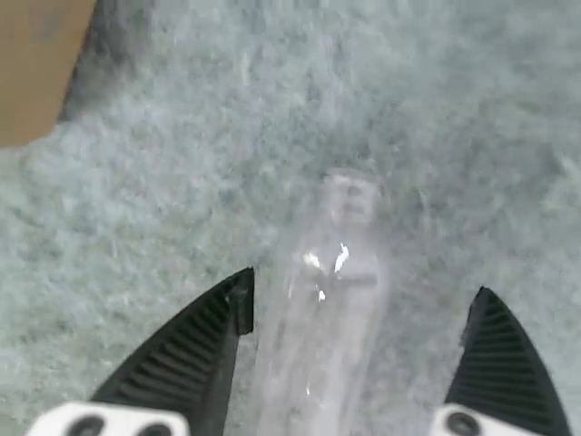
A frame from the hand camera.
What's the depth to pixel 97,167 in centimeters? 15.3 cm.
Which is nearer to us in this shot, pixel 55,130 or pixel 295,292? Pixel 55,130.
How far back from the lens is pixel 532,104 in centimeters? 15.2 cm.
